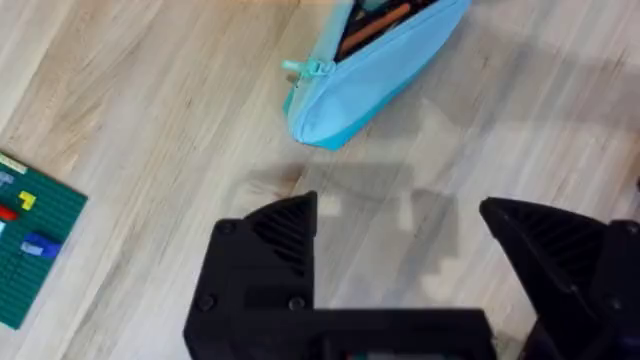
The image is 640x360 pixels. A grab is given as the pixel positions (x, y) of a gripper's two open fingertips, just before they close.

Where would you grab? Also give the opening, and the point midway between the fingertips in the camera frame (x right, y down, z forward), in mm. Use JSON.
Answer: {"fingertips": [[27, 258], [49, 229]], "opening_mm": 38, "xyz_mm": [-295, 63, 387]}

